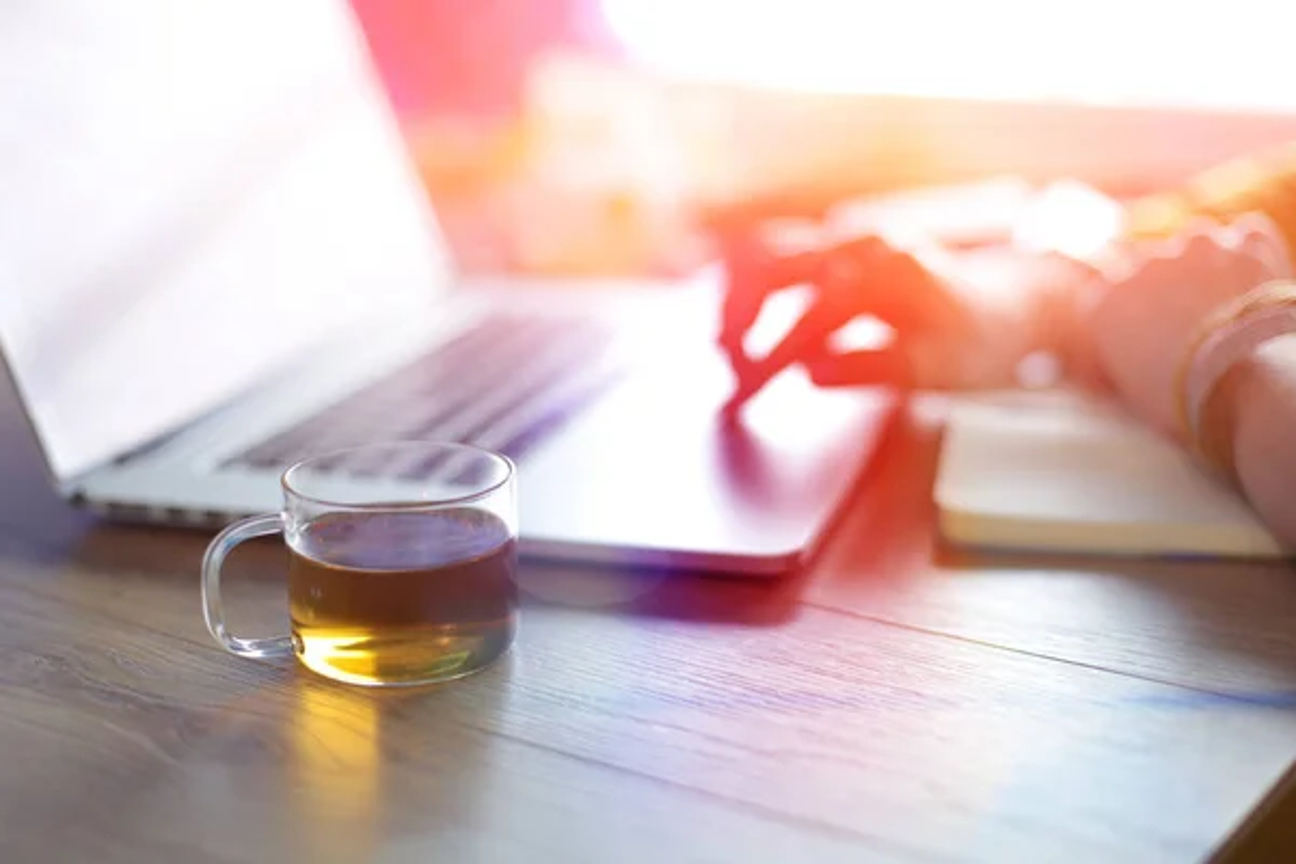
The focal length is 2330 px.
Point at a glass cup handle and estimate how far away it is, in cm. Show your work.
Location: (214, 588)
Opposite edges: (234, 523), (240, 655)
Apparent span = √((240 - 234)² + (655 - 523)²) = 132 px
Real span ≈ 4.5 cm
Depth = focal length · real span / apparent span = 2330 · 4.5 / 132 = 79.4 cm
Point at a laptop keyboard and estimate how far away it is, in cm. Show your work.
Location: (456, 396)
Opposite edges: (223, 465), (608, 353)
Apparent span = √((608 - 223)² + (465 - 353)²) = 401 px
Real span ≈ 18.2 cm
Depth = focal length · real span / apparent span = 2330 · 18.2 / 401 = 105.8 cm
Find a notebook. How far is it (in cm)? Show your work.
Location: (1083, 487)
Opposite edges: (940, 456), (1281, 547)
Apparent span = √((1281 - 940)² + (547 - 456)²) = 353 px
Real span ≈ 13.8 cm
Depth = focal length · real span / apparent span = 2330 · 13.8 / 353 = 91.1 cm
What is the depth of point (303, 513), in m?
0.79
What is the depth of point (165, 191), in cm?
102.8
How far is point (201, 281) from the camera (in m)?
1.04
